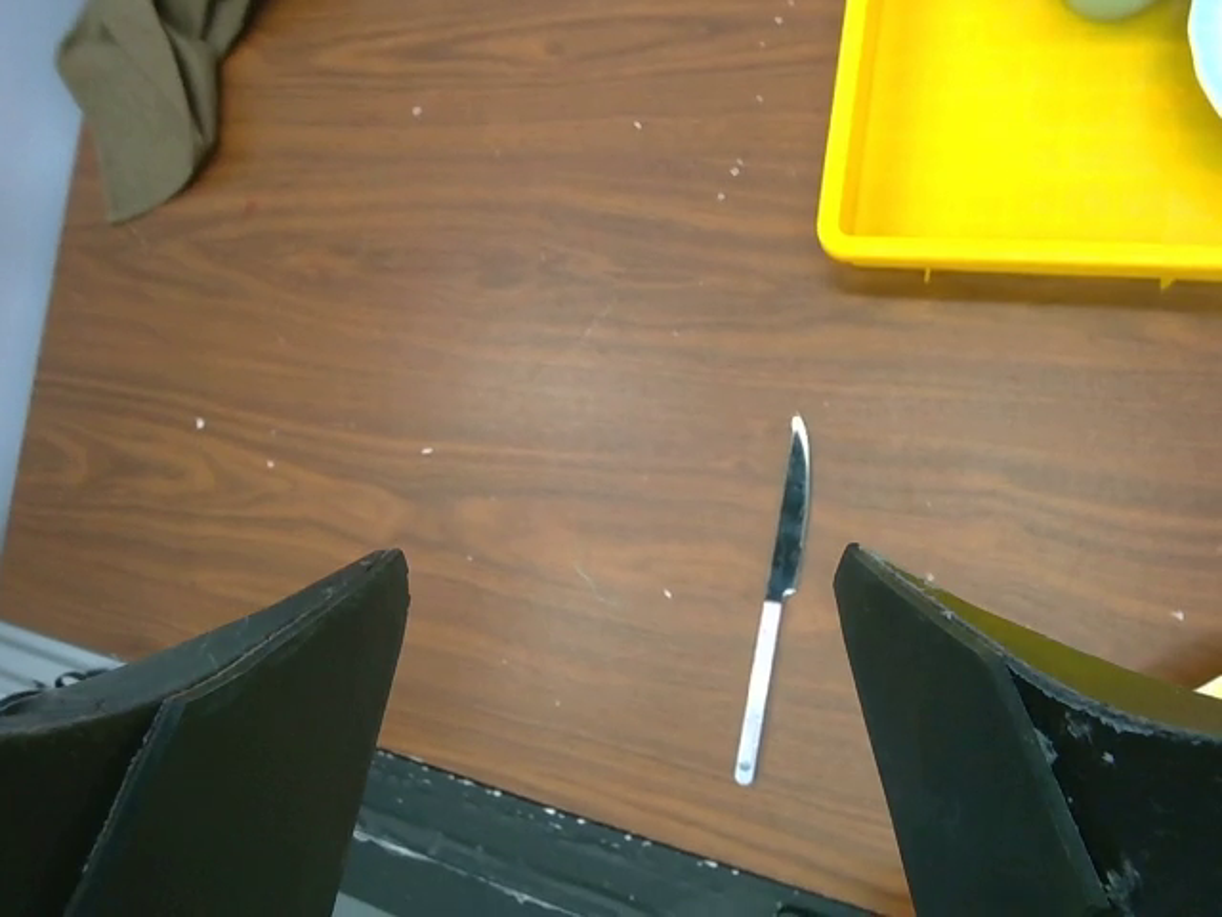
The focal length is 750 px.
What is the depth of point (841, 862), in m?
0.458
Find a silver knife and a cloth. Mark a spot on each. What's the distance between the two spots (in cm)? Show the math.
Silver knife: at (795, 497), depth ≈ 48.1 cm
Cloth: at (138, 62), depth ≈ 67.1 cm
Difference across the image ≈ 67.1 cm
Depth difference = 67.1 - 48.1 = 19.0 cm
Straight-line distance = sqrt(difference across the image^2 + depth difference^2) = sqrt(67.1^2 + 19.0^2) = 69.7 cm
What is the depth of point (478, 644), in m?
0.547
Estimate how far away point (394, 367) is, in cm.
58.7
